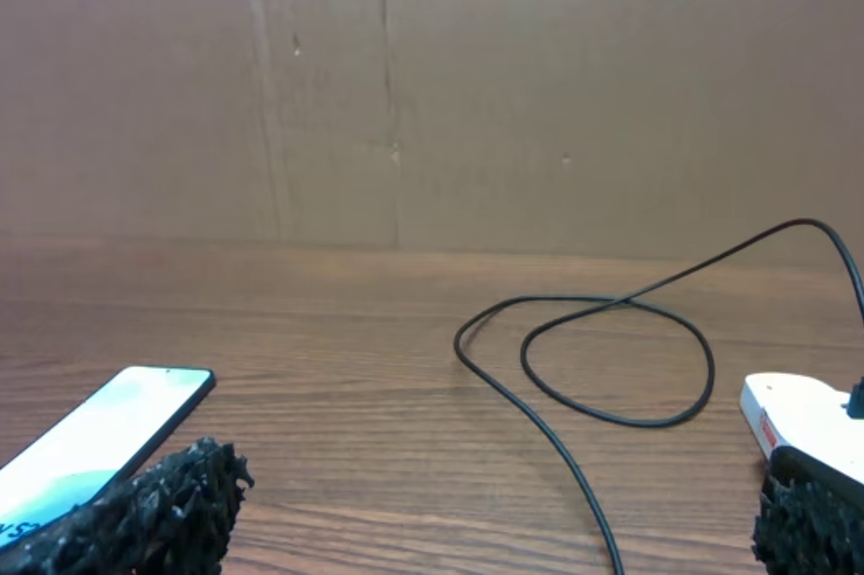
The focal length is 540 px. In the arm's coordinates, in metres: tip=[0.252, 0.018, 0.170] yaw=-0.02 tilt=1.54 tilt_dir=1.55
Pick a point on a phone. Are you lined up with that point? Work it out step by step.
Phone: at (88, 453)
Going straight down, the gripper lands: below the picture
Error right in the picture ≈ -0.261 m
Error up in the picture ≈ 0.176 m
Picture right, in the arm's axes = (cos(yaw), sin(yaw)) = (cos(-0.02), sin(-0.02)) = (1.000, -0.020)
Picture up, in the arm's axes = (-sin(yaw), cos(yaw)) = (0.020, 1.000)
Move = error right × picture right + error up × picture up = -0.261 × (1.000, -0.020) + 0.176 × (0.020, 1.000) = (-0.257, 0.181) m
New position = tip + move = (0.252, 0.018) + (-0.257, 0.181) = (-0.005, 0.199) m
Length of the move = √((-0.257)² + 0.181²) = 0.314 m
Lined up (within 0.02 m)? 0.314 ≥ 0.02, so no
